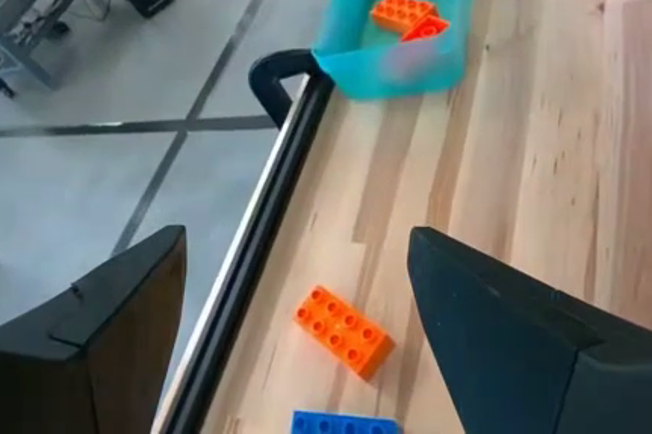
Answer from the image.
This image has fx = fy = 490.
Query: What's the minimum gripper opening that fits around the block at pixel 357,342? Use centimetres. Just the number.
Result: 3.0
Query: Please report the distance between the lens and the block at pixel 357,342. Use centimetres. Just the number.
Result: 31.3
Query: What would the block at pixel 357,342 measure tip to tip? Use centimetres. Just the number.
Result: 6.6
